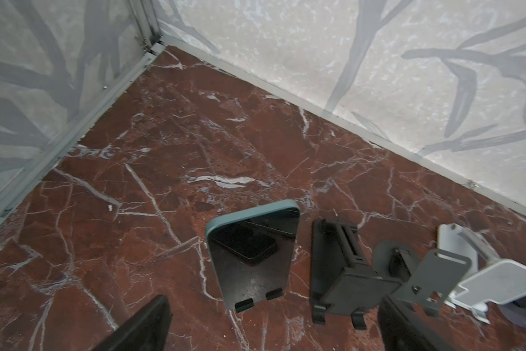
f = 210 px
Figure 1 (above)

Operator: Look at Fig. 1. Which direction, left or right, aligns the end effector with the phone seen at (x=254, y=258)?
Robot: left
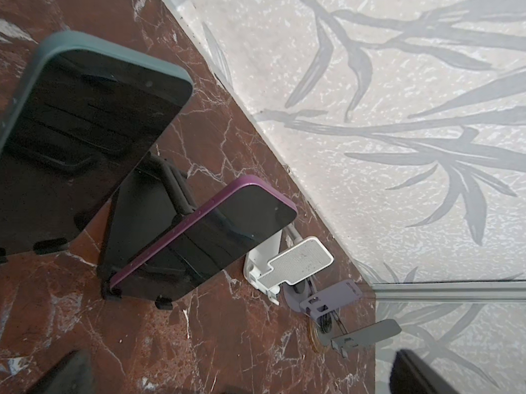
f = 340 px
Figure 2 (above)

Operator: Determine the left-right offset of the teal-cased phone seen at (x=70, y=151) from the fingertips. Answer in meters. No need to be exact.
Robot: 0.08 metres to the left
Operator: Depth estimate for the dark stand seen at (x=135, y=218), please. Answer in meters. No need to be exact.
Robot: approximately 0.31 metres
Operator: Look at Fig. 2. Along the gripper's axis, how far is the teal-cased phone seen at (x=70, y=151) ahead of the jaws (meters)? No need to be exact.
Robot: approximately 0.08 metres
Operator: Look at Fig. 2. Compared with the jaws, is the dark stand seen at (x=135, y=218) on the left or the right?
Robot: left
